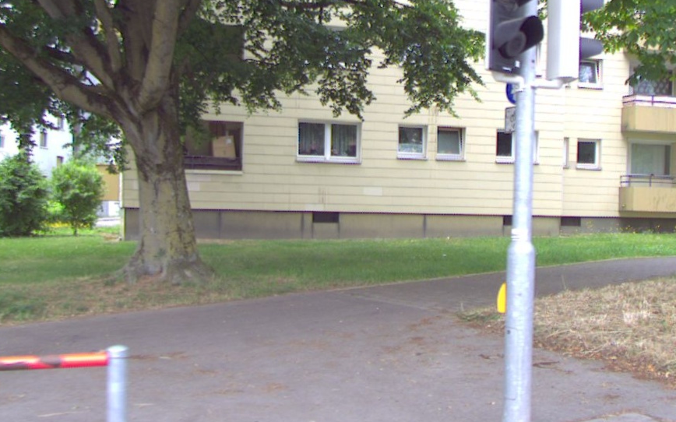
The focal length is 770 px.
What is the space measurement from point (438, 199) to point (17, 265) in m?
12.8

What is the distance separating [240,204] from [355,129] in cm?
420

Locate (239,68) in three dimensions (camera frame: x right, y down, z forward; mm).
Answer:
(-2034, -2819, 15902)

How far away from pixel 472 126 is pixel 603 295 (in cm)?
1388

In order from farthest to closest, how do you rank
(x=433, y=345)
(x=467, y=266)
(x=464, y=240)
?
(x=464, y=240) > (x=467, y=266) > (x=433, y=345)

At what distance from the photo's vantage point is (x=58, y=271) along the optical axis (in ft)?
44.0

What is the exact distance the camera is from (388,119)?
22.8m

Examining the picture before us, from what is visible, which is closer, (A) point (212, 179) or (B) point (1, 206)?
(A) point (212, 179)

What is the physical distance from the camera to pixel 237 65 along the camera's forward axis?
1485 cm

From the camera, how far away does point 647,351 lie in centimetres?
726

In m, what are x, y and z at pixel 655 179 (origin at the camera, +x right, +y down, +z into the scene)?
(11.33, -1.08, 28.23)

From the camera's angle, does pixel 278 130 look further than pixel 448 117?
No

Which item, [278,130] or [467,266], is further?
[278,130]

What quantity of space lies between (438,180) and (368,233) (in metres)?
2.64

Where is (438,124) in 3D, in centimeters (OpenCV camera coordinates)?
(301, -249, 2347)

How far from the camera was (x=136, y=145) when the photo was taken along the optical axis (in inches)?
452

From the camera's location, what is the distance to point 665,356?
706 centimetres

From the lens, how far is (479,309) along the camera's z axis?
9.42m

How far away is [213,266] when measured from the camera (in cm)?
1466

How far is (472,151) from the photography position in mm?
23644

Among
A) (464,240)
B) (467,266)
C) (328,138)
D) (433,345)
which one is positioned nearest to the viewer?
(433,345)

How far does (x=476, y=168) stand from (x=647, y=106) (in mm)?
6980

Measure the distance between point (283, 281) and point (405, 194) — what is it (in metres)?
11.5
